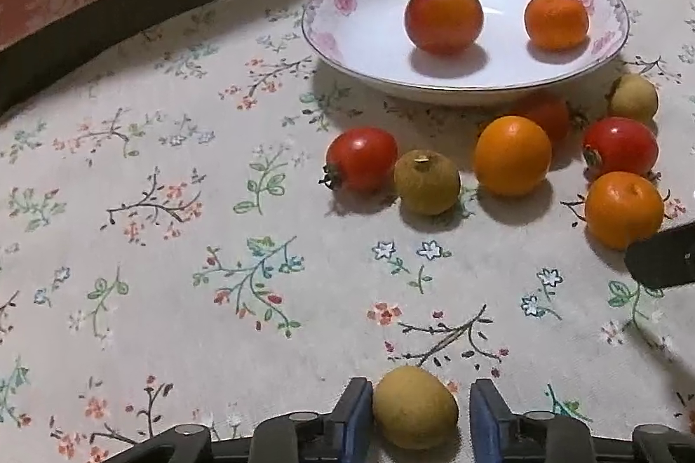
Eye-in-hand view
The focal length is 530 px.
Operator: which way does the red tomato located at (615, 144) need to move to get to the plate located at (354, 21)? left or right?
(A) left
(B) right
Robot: A
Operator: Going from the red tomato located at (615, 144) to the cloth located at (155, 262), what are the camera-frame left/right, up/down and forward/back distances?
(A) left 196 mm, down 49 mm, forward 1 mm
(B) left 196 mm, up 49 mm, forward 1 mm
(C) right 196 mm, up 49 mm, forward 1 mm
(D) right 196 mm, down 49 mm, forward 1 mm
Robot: A
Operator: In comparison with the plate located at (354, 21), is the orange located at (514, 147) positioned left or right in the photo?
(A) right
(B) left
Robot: A
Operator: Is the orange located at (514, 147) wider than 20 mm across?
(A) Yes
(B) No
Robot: A
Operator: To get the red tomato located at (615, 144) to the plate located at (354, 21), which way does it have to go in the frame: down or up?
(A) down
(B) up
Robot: B
